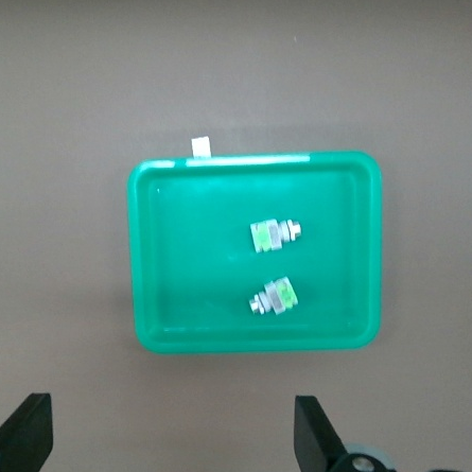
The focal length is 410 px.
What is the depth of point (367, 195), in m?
0.541
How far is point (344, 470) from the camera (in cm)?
10.3
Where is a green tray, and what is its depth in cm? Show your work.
Position in the image: (198, 271)
Edge pixels: (130, 256), (380, 249)
Size in pixels = √((380 - 130)² + (256 - 249)²) = 250 px
True size ≈ 33.2 cm
Distance from the camera = focal length · true size / size in pixels = 410 · 33.2 / 250 = 54.4 cm
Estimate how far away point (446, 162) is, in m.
0.552
